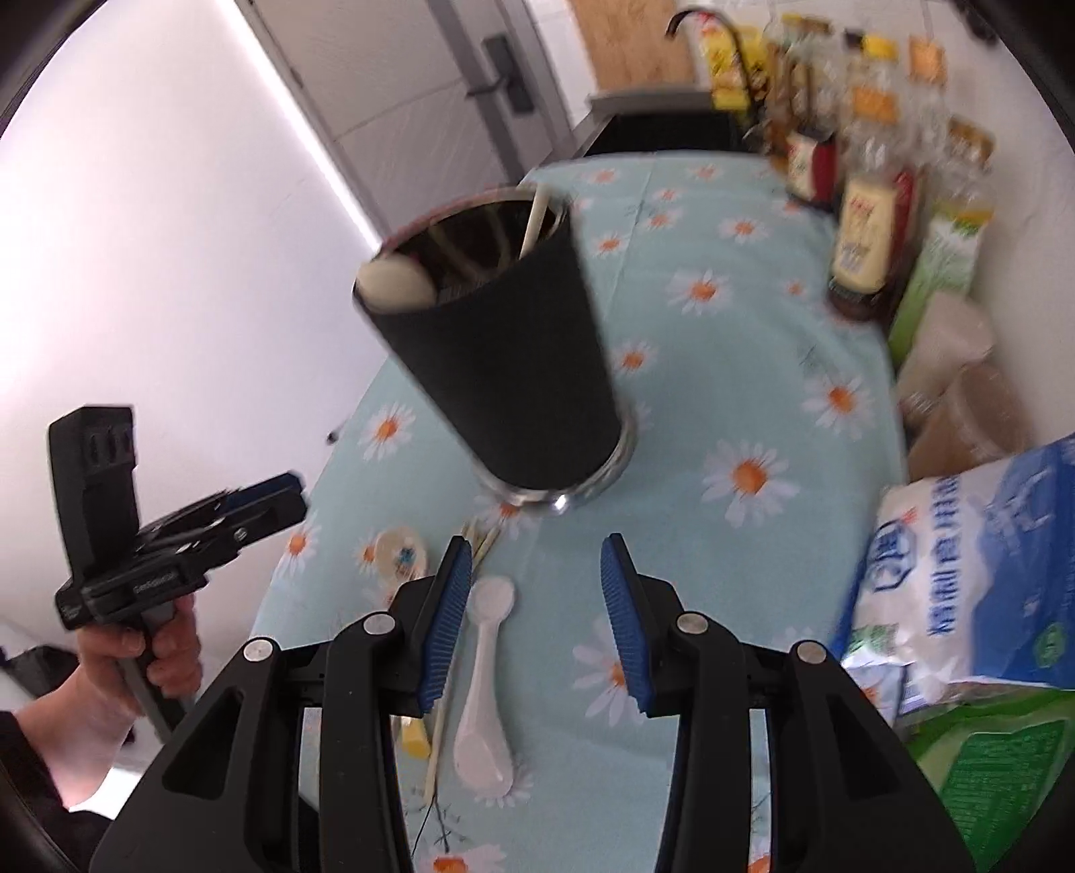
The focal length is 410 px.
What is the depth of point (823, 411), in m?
0.234
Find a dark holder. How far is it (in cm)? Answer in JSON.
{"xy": [505, 352], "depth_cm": 16.4}
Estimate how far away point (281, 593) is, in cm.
29.4
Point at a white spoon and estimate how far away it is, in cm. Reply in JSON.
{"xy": [483, 756], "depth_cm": 17.2}
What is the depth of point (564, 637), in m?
0.217
